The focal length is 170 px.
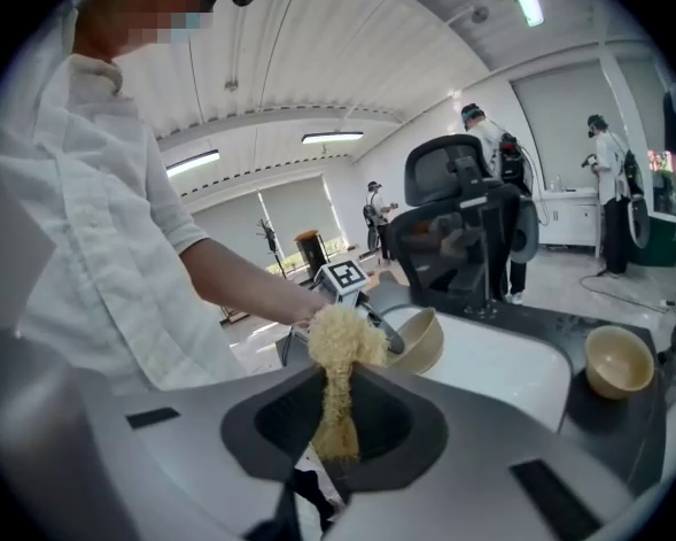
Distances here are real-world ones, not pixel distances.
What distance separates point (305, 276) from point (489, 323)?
3919mm

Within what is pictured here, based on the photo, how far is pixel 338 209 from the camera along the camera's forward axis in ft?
13.89

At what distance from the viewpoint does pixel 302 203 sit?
155.36 inches

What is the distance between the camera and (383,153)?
138.82 inches

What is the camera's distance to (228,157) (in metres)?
2.40

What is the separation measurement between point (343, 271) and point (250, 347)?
2.43m

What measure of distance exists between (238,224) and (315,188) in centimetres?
198.5

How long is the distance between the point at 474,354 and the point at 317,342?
317 mm

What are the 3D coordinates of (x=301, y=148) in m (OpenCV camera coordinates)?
(-0.750, -2.481, 3.104)

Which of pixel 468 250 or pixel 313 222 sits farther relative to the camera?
pixel 313 222

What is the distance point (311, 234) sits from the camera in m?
3.74

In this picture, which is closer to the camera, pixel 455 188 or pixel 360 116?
pixel 455 188

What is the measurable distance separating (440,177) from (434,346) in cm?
48.2

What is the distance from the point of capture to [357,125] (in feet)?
8.76

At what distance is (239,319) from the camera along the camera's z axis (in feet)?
11.04

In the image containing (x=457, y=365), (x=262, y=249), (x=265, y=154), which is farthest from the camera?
(x=262, y=249)

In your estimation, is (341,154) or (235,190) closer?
(235,190)

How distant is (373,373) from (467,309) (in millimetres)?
386

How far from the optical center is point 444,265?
57.0 centimetres

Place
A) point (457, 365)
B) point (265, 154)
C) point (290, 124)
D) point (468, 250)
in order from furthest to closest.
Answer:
1. point (265, 154)
2. point (290, 124)
3. point (468, 250)
4. point (457, 365)

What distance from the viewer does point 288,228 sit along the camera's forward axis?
12.625 ft

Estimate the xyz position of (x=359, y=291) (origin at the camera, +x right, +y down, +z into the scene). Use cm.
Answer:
(3.5, 3.3, 27.4)

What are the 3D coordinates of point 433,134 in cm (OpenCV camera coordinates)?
(172.7, -250.5, 248.4)
